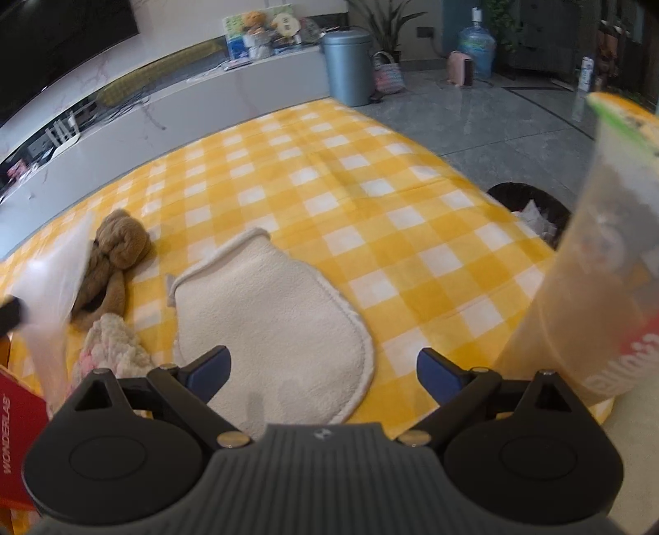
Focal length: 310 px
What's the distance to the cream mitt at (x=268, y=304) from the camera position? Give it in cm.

21.7 centimetres.

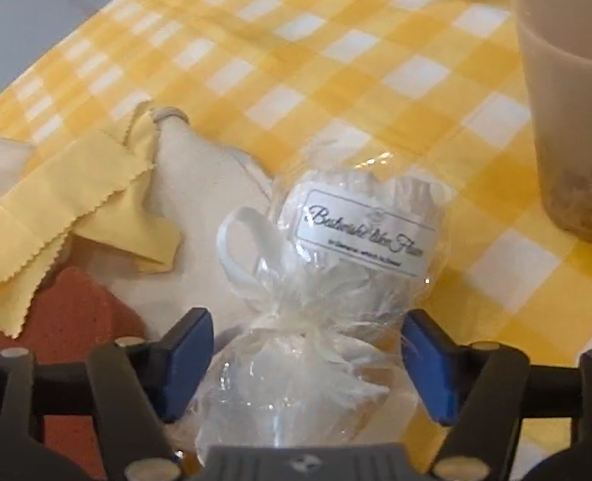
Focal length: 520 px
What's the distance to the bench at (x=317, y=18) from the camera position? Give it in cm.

34.1 centimetres.

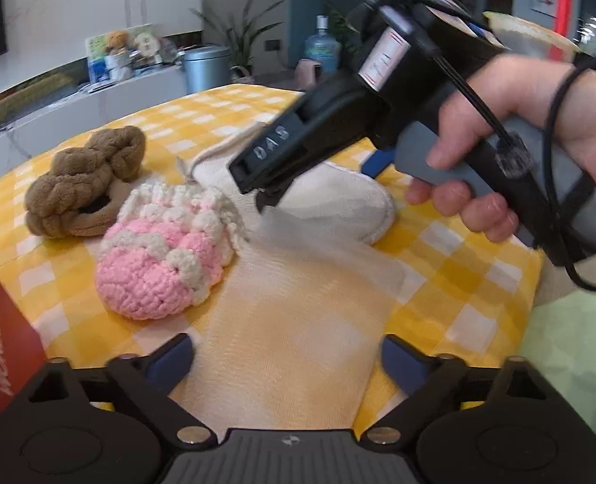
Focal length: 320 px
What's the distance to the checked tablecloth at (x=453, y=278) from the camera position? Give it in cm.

20.4 centimetres.

